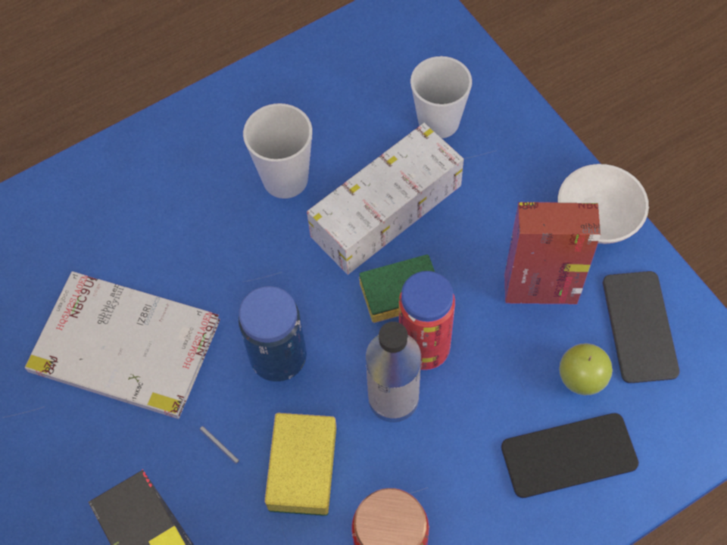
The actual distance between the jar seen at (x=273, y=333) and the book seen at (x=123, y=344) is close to 0.7ft.
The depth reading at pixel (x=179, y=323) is 4.5ft.
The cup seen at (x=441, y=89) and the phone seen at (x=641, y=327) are 1.3ft apart.
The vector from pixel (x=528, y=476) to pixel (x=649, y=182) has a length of 3.7ft.
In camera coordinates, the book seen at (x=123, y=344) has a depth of 4.5ft.
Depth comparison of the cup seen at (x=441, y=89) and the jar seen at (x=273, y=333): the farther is the cup.
